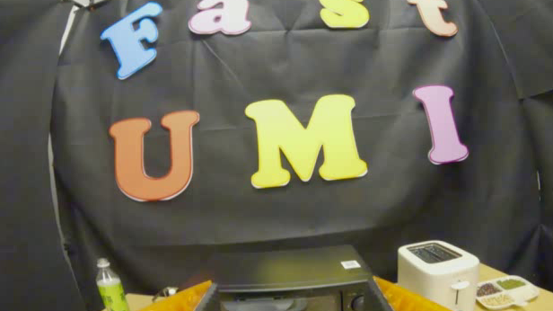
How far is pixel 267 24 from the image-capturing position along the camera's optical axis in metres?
0.987

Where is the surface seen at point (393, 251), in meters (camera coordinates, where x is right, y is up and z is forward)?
(0.355, -0.330, 0.797)

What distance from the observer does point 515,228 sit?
0.771m

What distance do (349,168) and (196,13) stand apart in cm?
88.7

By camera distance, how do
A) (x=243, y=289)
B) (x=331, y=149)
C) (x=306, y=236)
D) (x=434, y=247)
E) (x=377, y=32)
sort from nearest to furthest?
1. (x=243, y=289)
2. (x=434, y=247)
3. (x=306, y=236)
4. (x=331, y=149)
5. (x=377, y=32)

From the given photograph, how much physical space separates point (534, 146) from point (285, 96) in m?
0.975

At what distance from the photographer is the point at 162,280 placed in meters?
0.786

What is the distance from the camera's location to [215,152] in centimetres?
88.7

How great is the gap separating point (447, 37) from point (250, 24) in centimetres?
77.2

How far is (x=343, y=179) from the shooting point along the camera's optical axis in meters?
0.859

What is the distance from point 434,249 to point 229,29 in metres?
1.028

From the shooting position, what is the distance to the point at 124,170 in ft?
2.833

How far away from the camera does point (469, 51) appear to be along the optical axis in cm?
90.4

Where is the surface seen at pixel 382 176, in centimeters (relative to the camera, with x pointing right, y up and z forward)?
(32.3, -7.0, 85.0)

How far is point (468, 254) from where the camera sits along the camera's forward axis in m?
0.455

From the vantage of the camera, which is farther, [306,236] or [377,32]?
[377,32]

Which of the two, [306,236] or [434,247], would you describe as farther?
[306,236]
